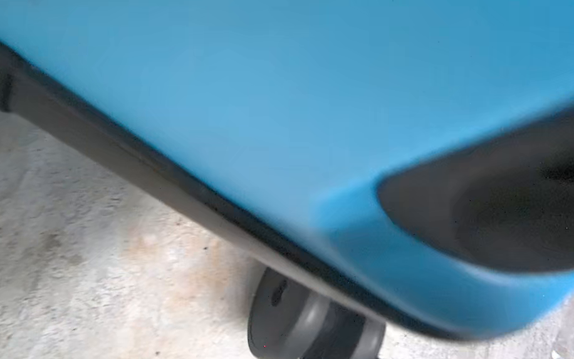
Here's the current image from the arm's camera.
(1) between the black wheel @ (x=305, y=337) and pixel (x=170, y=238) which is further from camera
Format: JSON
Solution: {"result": "pixel (x=170, y=238)"}
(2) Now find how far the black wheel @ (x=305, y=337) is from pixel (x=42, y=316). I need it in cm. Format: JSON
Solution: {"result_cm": 11.6}
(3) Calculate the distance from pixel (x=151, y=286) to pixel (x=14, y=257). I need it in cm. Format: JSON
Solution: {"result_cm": 6.1}
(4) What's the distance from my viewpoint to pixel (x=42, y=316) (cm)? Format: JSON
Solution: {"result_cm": 18.8}
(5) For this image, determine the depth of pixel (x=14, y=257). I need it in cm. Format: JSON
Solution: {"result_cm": 18.6}
